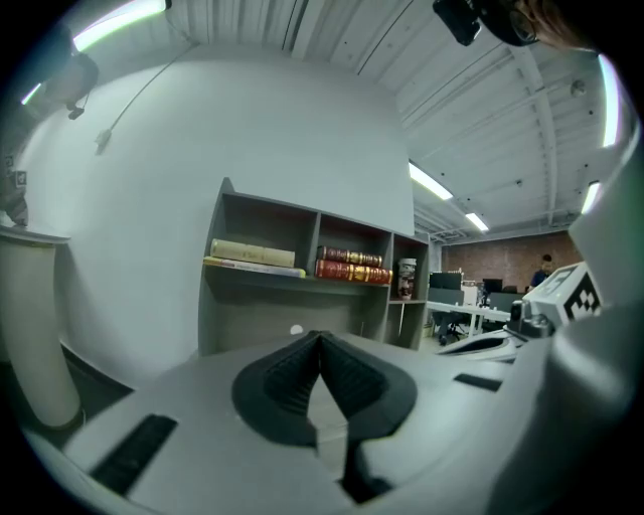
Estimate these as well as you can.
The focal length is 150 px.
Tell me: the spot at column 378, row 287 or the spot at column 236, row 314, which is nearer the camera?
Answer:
spot at column 236, row 314
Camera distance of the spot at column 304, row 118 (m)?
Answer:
0.626
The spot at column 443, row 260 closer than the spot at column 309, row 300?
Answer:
no
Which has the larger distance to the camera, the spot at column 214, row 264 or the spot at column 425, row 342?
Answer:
spot at column 425, row 342
